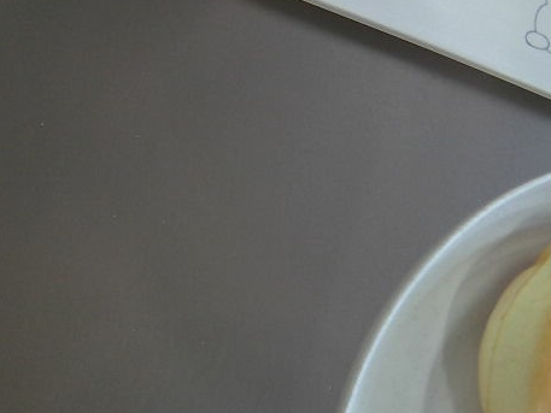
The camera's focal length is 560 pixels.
Q: So how much further back is the point at (535, 155) than the point at (94, 330), then, in centimeters? Just the number.
A: 8.1
Q: How far does the point at (136, 331) lie from the point of view of this shot, in centimeters? Just the number.
A: 29.6
Q: Could you estimate how far the point at (40, 322) is from the camera, in centimeters? Just the number.
A: 28.5
Q: How much distance separates the camera from the point at (198, 359), in centimeters? Just the number.
A: 30.2
